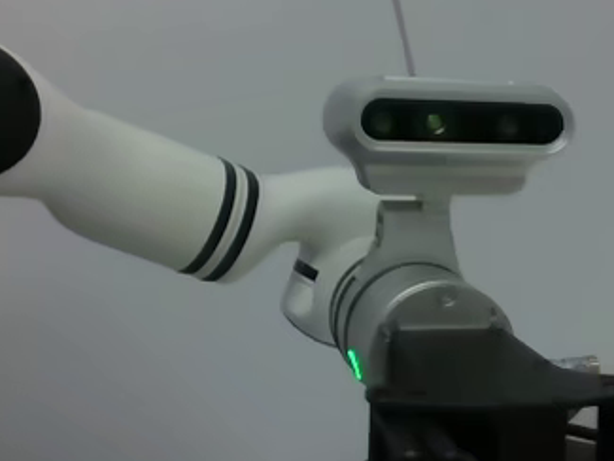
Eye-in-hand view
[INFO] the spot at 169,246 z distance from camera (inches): 20.7
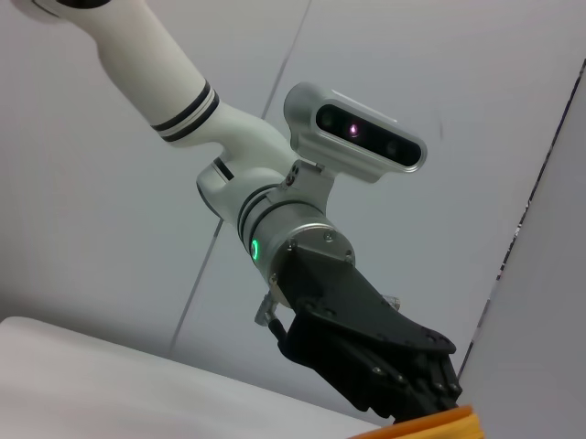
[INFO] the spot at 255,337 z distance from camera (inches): 31.4
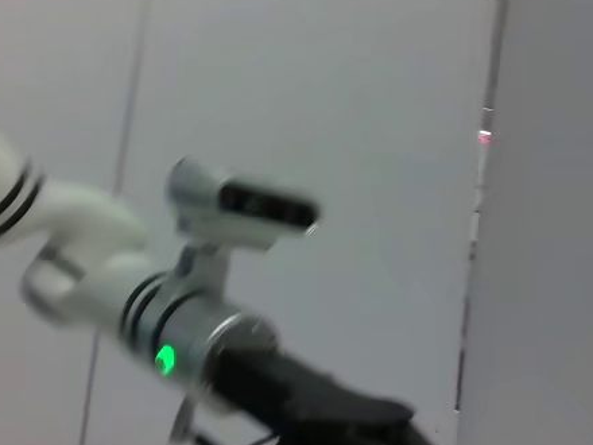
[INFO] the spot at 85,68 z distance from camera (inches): 32.3
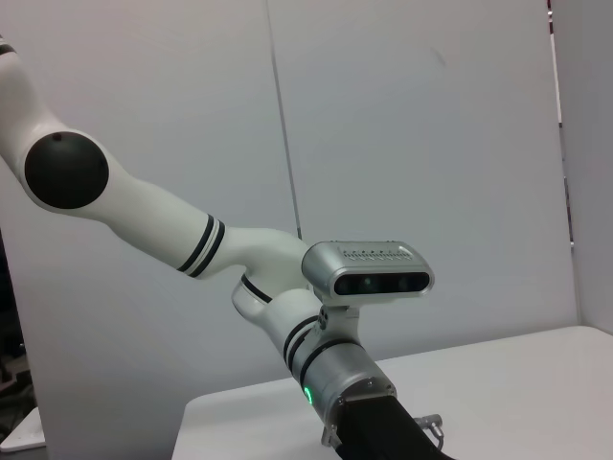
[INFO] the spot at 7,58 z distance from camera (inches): 18.8
